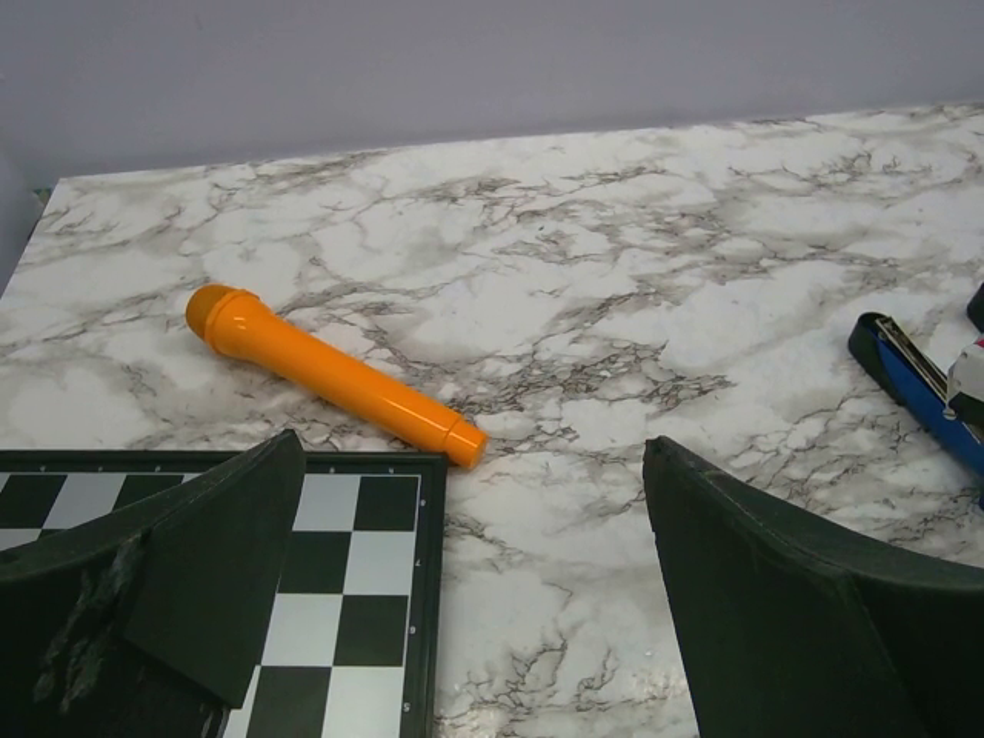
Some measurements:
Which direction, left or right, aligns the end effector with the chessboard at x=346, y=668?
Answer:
left
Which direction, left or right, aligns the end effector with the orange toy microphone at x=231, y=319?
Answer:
left
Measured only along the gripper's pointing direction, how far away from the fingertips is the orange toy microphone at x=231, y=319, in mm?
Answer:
209
